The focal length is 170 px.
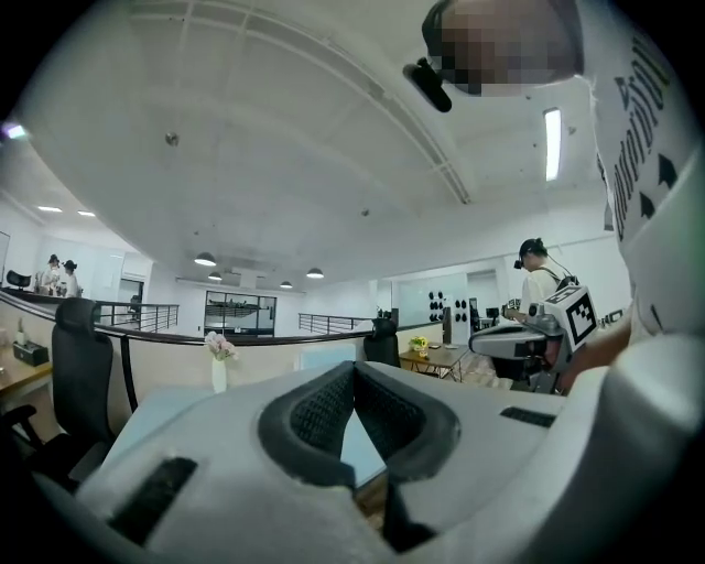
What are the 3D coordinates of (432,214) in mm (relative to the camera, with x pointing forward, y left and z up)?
(3539, -1915, 1539)

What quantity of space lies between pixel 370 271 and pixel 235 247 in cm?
490.4

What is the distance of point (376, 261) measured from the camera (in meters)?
4.60

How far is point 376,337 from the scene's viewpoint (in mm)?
1319

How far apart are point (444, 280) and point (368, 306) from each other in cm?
261.0

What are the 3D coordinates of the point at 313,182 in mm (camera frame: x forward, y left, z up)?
(2953, 740, 1914)

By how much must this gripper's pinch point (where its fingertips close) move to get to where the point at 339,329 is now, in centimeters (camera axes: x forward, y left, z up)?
(580.3, 41.9, -180.0)

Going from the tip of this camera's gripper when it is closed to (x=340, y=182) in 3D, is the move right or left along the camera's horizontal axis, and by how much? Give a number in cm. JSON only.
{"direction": "left", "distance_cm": 20.6}

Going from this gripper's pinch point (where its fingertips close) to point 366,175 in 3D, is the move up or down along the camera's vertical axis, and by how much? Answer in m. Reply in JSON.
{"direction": "up", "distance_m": 1.972}

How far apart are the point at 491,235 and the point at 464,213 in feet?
2.50

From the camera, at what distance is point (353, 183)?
3009 mm

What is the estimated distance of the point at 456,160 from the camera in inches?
79.64

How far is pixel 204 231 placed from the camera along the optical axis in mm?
4035

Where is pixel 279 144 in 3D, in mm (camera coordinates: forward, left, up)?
(2069, 1130, 2124)

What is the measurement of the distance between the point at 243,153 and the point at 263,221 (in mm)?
2160

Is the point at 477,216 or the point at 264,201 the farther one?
the point at 264,201

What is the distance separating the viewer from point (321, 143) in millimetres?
2112

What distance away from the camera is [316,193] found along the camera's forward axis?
10.702 feet

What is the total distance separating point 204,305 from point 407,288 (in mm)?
8399

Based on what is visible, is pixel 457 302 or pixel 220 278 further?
pixel 220 278

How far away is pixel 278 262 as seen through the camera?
6.73 meters

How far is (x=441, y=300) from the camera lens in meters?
4.89

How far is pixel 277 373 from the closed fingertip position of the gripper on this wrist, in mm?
1075

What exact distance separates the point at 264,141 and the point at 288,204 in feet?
5.38

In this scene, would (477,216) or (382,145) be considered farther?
(477,216)

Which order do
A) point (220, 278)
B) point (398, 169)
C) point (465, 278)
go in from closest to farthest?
point (398, 169)
point (465, 278)
point (220, 278)

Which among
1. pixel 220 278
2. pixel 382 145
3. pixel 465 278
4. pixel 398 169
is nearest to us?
pixel 382 145
